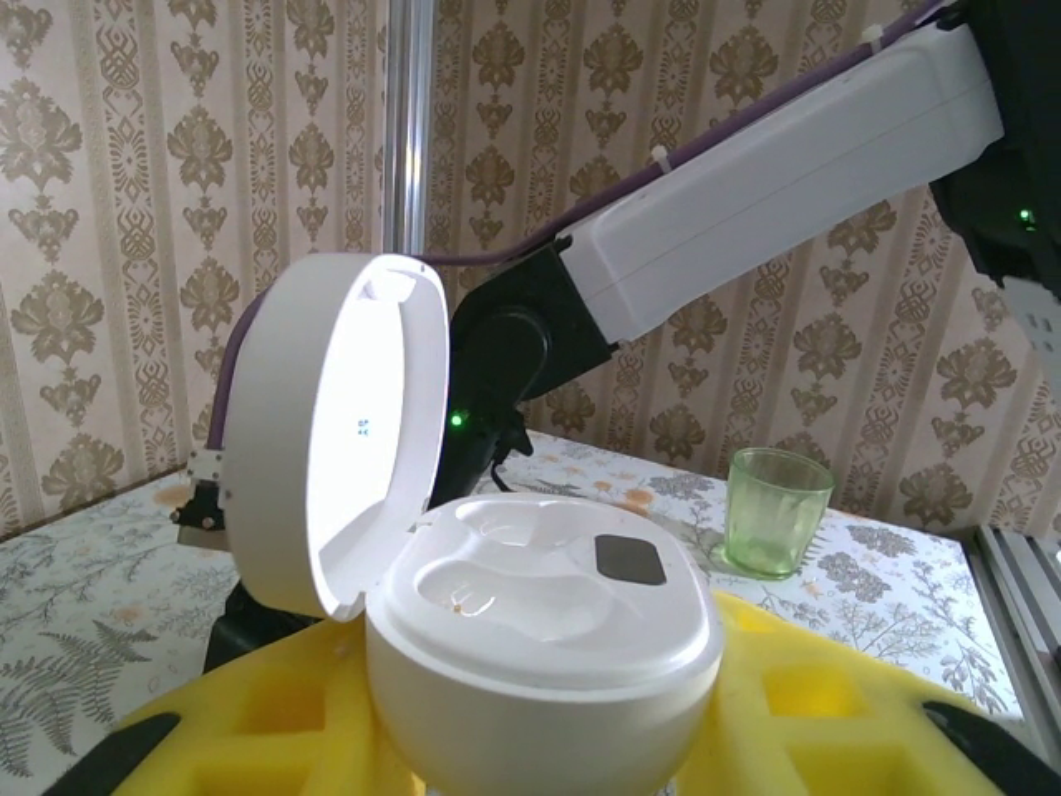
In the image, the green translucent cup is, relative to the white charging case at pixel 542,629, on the right.
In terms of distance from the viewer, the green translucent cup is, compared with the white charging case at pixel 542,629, farther.
